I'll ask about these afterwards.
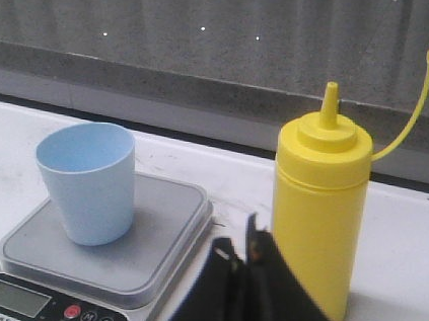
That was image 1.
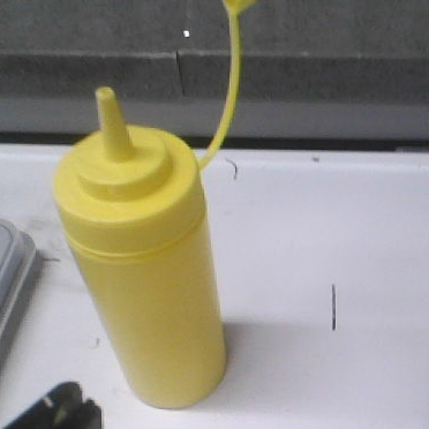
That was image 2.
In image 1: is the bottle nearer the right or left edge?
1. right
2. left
1

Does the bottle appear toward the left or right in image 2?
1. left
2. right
1

